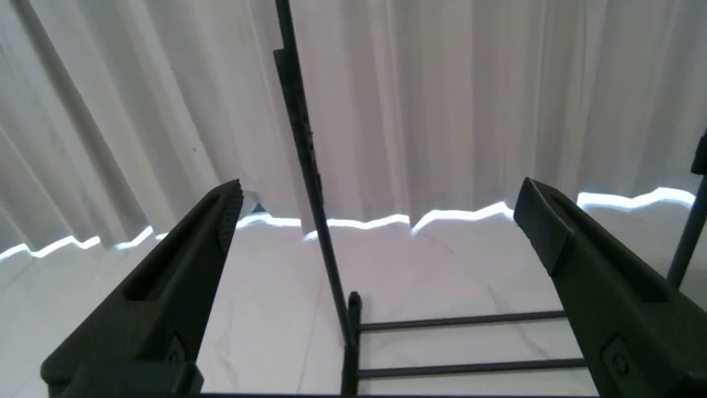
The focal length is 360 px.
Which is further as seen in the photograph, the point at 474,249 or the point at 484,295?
the point at 474,249

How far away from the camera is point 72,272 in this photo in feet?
4.559

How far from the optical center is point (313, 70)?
1.147 metres

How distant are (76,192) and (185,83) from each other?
0.695 metres

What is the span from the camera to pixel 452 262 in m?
1.174

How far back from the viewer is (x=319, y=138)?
1.266 metres

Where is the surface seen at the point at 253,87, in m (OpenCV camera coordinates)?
(-0.319, -0.368, 1.173)

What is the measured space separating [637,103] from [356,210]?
100.5cm

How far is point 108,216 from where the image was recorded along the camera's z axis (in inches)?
57.62

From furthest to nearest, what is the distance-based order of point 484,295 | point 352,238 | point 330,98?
point 352,238
point 330,98
point 484,295

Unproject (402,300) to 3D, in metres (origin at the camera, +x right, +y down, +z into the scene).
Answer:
(0.153, 0.296, 1.070)

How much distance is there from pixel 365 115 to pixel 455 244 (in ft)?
1.777

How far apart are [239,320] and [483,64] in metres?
1.083

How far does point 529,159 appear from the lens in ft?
4.056

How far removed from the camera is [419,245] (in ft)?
4.152

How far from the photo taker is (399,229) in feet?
4.461

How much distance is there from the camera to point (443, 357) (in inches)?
34.90

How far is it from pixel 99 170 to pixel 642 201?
2.029 meters

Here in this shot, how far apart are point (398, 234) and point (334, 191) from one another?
0.957 feet

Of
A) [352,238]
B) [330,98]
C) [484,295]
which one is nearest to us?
[484,295]

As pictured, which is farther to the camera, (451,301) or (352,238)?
(352,238)

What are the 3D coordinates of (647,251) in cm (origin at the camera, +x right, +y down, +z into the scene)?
(90.9, 15.6, 109.2)

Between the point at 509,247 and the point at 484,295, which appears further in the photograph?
the point at 509,247
